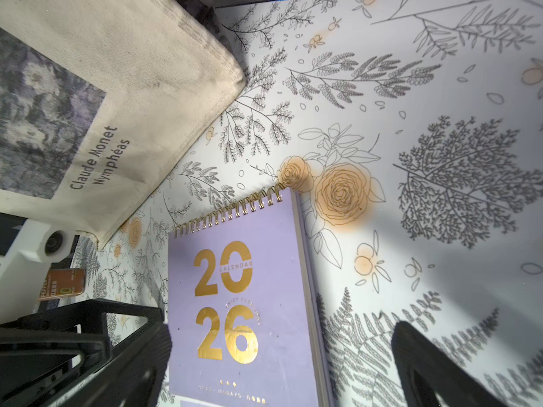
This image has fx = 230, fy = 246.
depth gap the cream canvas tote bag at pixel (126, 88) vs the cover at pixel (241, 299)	44 mm
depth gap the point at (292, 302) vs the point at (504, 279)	48 mm
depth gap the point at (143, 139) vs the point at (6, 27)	87 mm
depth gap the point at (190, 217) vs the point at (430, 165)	127 mm
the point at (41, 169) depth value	254 mm
